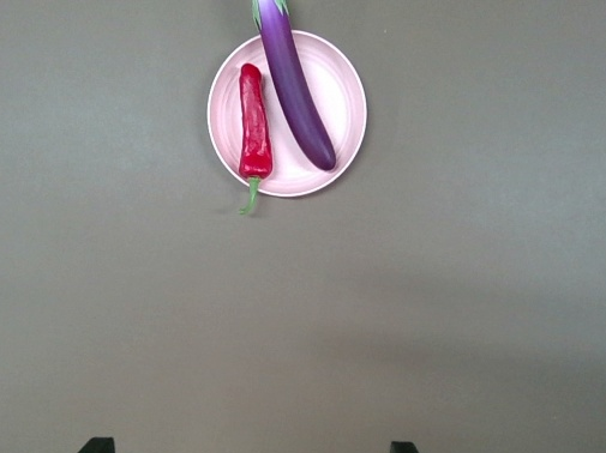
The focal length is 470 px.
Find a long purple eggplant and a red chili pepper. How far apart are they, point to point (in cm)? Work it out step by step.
Long purple eggplant: pixel (317, 155), depth ≈ 57.2 cm
Red chili pepper: pixel (256, 167), depth ≈ 57.6 cm
Offset across the image ≈ 7.7 cm
Depth offset = 57.6 − 57.2 = 0.4 cm
Distance = √(offset across the image² + depth offset²) = √(7.7² + 0.4²) = 7.7 cm
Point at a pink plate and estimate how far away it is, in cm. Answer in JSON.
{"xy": [333, 78], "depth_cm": 57.6}
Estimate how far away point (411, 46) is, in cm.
58.2
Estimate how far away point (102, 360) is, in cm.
66.8
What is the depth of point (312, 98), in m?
0.56
